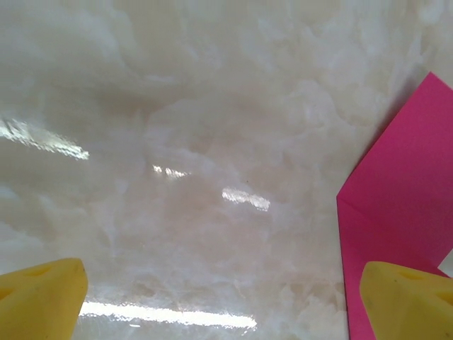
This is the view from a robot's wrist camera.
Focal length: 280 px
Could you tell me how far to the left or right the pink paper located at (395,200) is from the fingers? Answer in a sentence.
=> The lateral move that lines the hand up with the pink paper is 0.120 m right.
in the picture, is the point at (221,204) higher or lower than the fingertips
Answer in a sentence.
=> The point at (221,204) is higher in the picture.
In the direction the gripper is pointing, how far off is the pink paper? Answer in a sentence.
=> The axial distance from the jaws to the pink paper is 0.098 m.
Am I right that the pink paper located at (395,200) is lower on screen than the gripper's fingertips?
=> No.
